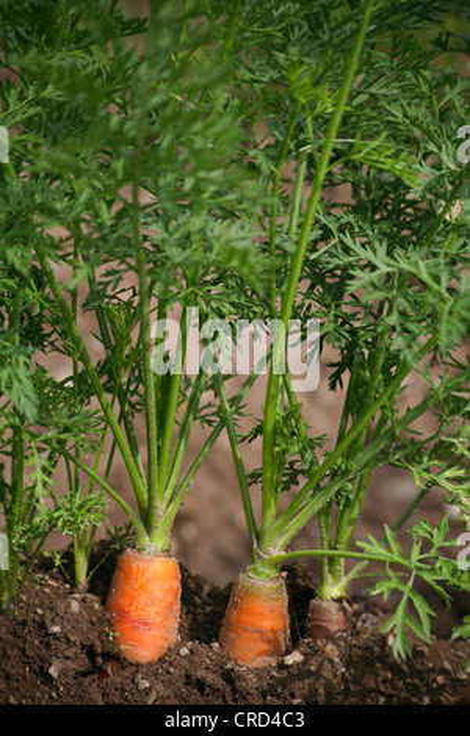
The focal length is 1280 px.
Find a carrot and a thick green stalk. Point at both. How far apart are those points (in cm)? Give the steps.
Carrot: pixel (144, 605), depth ≈ 63.3 cm
Thick green stalk: pixel (146, 357), depth ≈ 57.3 cm
Offset across the image ≈ 12.2 cm
Depth offset = 63.3 − 57.3 = 6.0 cm
Total distance = √(offset across the image² + depth offset²) = √(12.2² + 6.0²) = 13.6 cm
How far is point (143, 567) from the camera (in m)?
0.635
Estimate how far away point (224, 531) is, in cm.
79.5
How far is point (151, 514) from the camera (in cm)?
64.0
